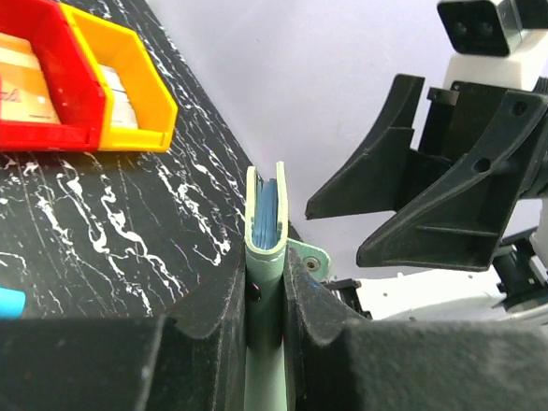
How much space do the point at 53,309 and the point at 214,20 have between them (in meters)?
0.680

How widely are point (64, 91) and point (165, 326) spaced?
48.9 cm

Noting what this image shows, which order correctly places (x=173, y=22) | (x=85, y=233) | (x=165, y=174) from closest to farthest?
(x=85, y=233) < (x=165, y=174) < (x=173, y=22)

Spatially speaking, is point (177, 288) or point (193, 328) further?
point (177, 288)

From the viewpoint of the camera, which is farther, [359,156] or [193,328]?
[359,156]

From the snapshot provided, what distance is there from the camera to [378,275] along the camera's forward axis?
2.557ft

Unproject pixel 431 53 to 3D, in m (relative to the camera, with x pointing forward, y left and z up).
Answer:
(0.640, -0.275, 0.265)

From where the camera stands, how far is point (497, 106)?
212 mm

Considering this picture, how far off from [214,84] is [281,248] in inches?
30.45

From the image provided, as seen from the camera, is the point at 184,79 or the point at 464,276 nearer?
the point at 464,276

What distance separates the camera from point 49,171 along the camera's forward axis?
0.403m

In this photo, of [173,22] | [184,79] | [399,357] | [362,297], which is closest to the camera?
[399,357]

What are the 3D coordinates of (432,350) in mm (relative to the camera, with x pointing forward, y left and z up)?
(32, -14, -13)

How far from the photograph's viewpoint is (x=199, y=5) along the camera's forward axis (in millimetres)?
797

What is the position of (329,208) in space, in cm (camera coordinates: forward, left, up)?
(25.8, -3.9, -0.2)

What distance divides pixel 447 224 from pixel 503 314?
0.388 m

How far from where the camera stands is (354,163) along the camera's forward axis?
252mm

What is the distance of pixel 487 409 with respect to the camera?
29 mm

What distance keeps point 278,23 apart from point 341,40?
138 mm

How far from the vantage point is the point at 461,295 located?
18.91 inches

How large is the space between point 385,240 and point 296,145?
1.944ft

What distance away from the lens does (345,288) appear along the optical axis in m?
0.497

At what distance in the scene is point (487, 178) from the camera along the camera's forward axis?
0.202m
